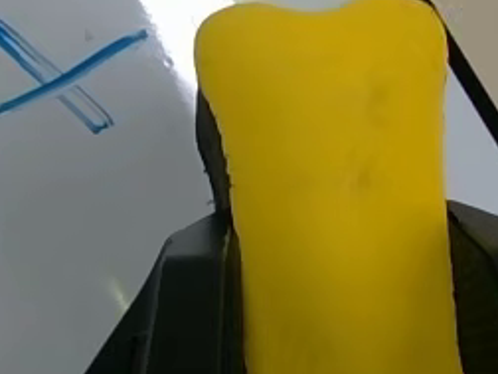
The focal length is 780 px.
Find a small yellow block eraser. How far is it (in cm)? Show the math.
Position in the image: (336, 287)
Edges: (242, 284), (451, 265)
Size in the image = √((451 - 242)² + (284 - 265)²) = 210 px
Physical size ≈ 2.4 cm
Distance from the camera = focal length · physical size / size in the image = 780 · 2.4 / 210 = 8.9 cm
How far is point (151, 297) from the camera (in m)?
0.078
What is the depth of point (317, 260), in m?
0.086
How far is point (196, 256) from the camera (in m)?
0.083
